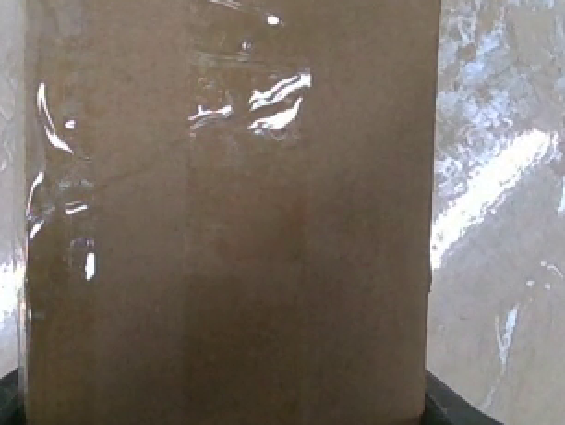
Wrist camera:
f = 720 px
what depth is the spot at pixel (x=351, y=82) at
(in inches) 4.2 inches.
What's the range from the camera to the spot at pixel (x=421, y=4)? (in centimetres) 10.7 centimetres.
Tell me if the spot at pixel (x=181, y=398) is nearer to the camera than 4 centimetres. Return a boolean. False
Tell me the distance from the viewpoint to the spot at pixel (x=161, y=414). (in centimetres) 10.4 centimetres.
